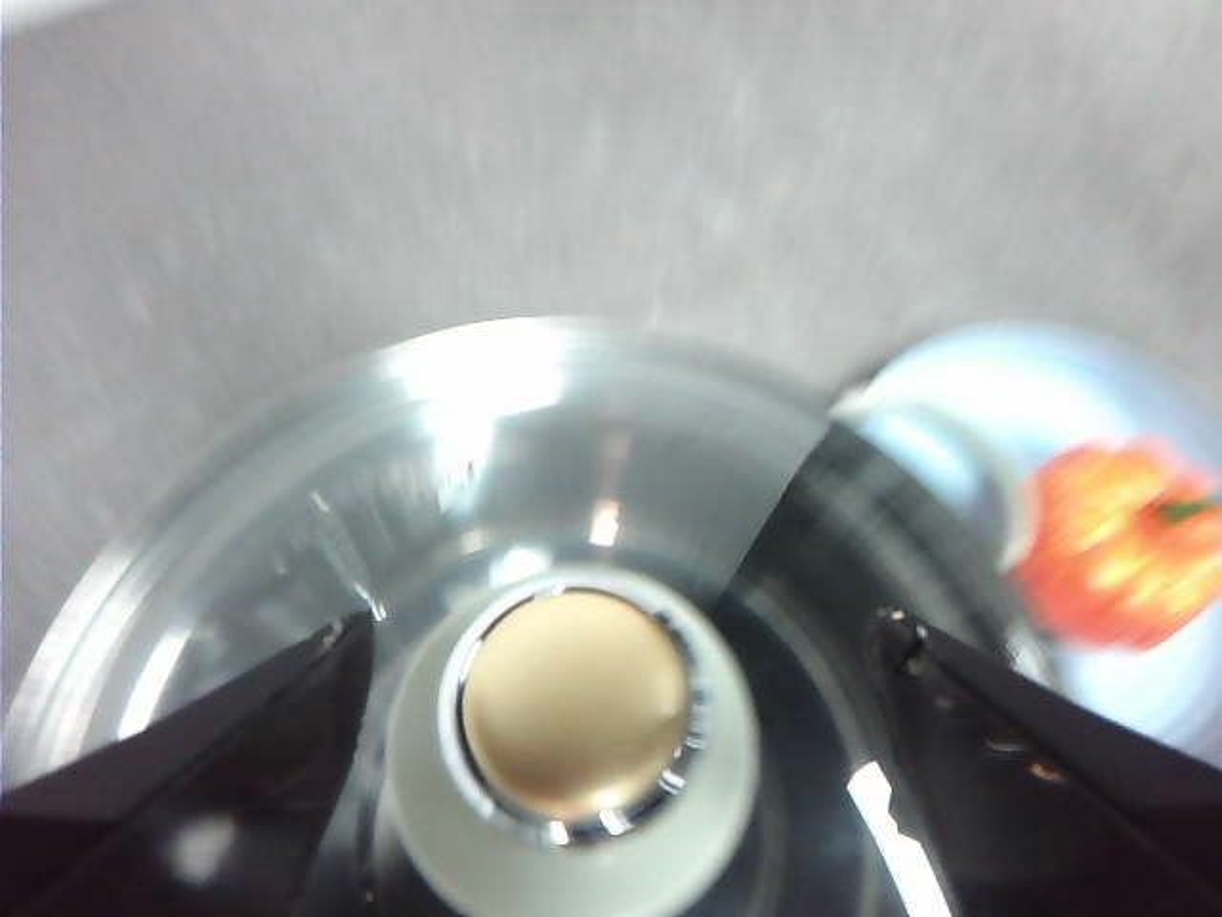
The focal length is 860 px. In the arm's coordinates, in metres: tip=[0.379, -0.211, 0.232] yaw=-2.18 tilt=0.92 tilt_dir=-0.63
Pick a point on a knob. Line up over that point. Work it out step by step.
Knob: pixel (573, 705)
Where the gripper would land: (621, 682)
Gap right in the picture ~ -0.008 m
Gap up in the picture ~ -0.004 m
Picture right, in the arm's axes = (cos(yaw), sin(yaw)) = (cos(-2.18), sin(-2.18)) = (-0.572, -0.820)
Picture up, in the arm's axes = (-sin(yaw), cos(yaw)) = (0.820, -0.572)
Move = gap right * picture right + gap up * picture up = -0.008 * (-0.572, -0.820) + (-0.004) * (0.820, -0.572) = (0.001, 0.009) m
Target = tip + move = (0.379, -0.211) + (0.001, 0.009) = (0.380, -0.202) m
Distance to move = sqrt(0.001**2 + 0.009**2) = 0.009 m
Already lined up (within 0.02 m)? 0.009 < 0.02, so yes
